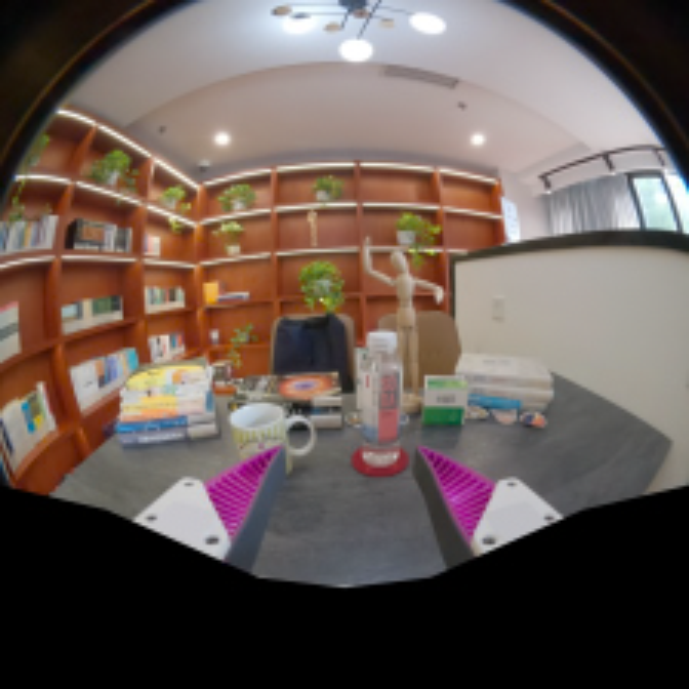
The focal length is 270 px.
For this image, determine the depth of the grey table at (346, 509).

28.2 centimeters

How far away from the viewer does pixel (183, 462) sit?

35.0 centimeters

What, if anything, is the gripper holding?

Nothing, it's empty

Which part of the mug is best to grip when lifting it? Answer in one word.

Handle

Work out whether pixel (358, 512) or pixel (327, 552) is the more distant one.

Pixel (358, 512)

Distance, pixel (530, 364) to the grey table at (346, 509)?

52.6 centimeters

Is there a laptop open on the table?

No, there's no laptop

